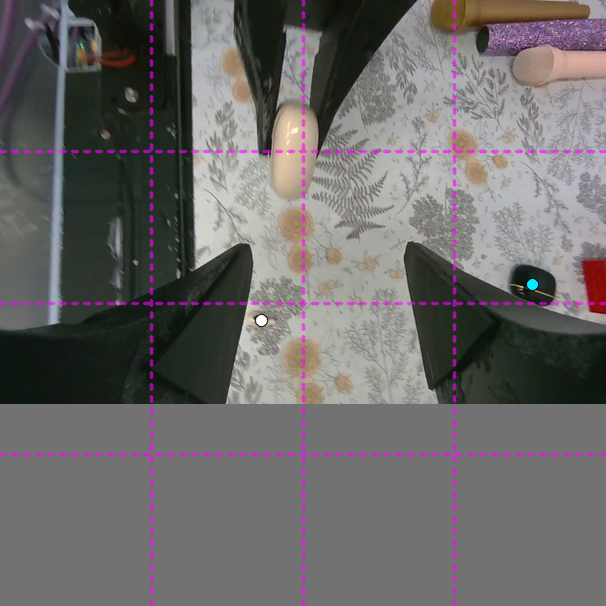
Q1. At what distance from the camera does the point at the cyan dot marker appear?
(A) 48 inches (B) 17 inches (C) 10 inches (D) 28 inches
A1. B

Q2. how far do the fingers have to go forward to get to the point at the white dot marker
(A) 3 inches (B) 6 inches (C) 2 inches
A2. A

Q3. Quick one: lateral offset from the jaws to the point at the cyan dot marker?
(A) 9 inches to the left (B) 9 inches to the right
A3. B

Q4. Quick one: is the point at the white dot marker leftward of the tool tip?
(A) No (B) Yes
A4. B

